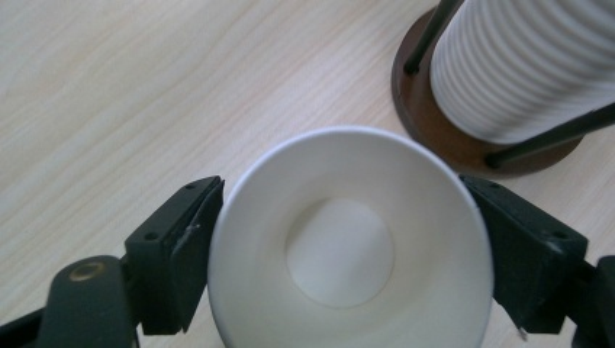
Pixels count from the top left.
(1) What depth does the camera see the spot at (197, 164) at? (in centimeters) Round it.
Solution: 17
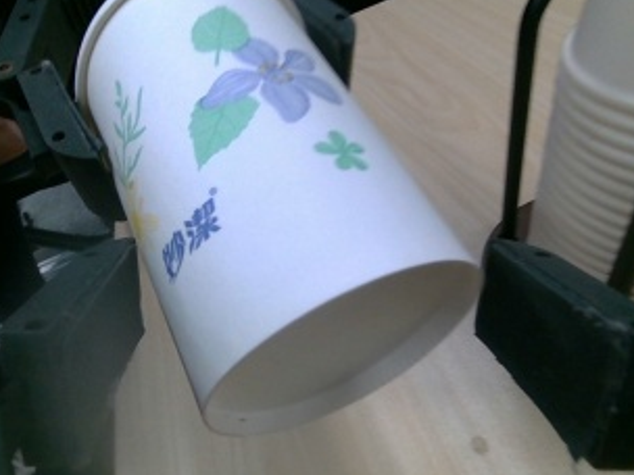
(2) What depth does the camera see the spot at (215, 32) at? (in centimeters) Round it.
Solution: 7
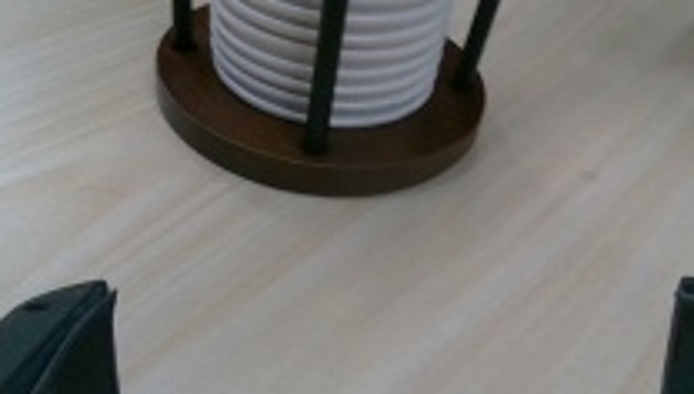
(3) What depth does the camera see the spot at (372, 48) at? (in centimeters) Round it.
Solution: 20
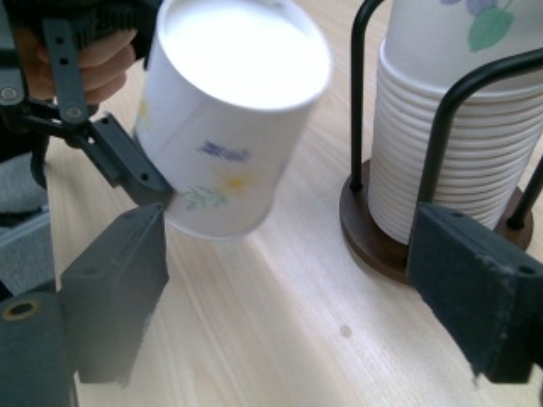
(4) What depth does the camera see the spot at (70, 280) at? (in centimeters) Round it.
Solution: 6
